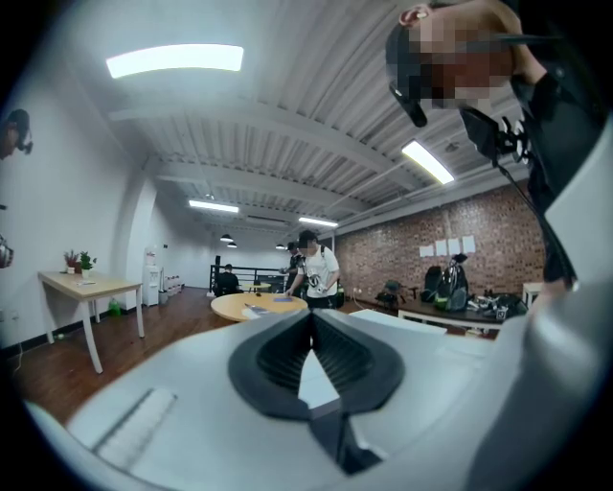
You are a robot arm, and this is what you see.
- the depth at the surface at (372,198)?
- ~343.1cm
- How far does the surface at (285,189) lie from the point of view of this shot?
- ~280.6cm
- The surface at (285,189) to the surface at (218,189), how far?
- ~179.3cm
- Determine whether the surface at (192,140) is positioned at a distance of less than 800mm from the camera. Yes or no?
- No
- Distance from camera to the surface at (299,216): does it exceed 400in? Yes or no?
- No
